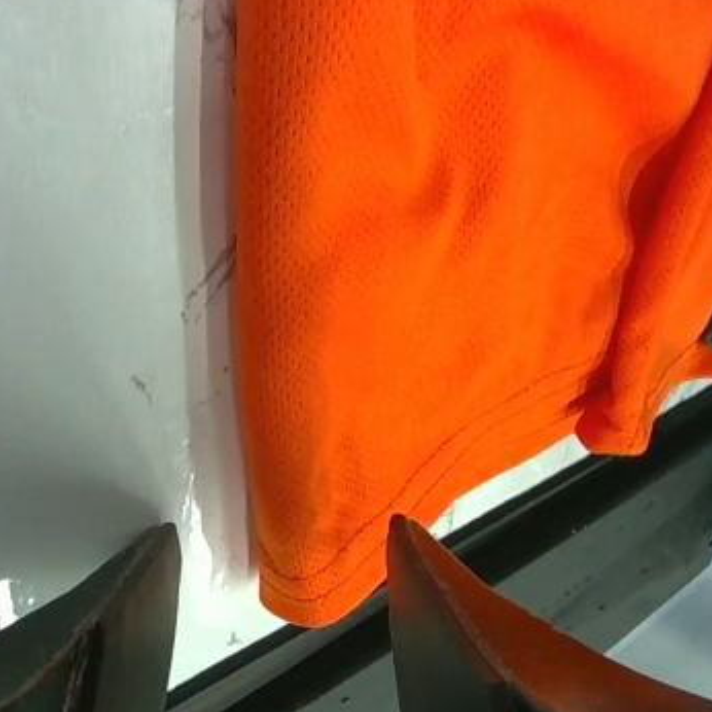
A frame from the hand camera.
<question>What's the depth to the orange cloth at pixel (x=523, y=151) (millimeters)? Return JSON.</question>
<answer>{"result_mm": 145}</answer>
<question>From the wrist camera, does the orange cloth at pixel (x=523, y=151) show up left or right of the gripper? Return JSON.</question>
<answer>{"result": "right"}</answer>
